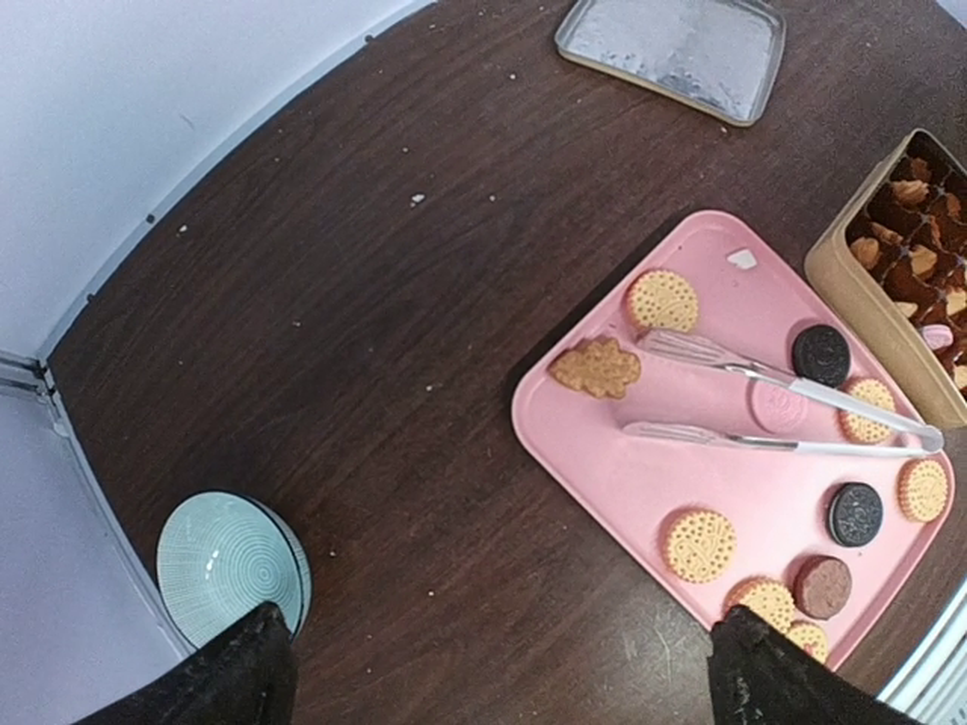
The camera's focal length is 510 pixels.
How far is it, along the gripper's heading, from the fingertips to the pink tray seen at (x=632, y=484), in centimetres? 19.2 centimetres along the approach axis.
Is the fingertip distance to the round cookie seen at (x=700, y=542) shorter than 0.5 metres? Yes.
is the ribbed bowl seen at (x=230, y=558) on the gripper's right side No.
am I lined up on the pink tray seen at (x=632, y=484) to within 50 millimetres No.
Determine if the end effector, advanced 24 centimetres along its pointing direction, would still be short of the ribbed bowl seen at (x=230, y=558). No.
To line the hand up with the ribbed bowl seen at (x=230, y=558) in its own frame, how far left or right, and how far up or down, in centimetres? The sideways and vertical offset from the gripper's axis to the ribbed bowl seen at (x=230, y=558) is 18.0 centimetres to the left and 14.3 centimetres down.
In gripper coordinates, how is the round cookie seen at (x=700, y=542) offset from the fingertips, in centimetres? The gripper should go 12.4 centimetres to the right, 12.6 centimetres down and 16.0 centimetres forward.
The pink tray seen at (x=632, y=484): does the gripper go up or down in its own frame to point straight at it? In the gripper frame, the vertical direction toward the pink tray seen at (x=632, y=484) is down.
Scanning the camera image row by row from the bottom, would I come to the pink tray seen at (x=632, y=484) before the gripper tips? No.
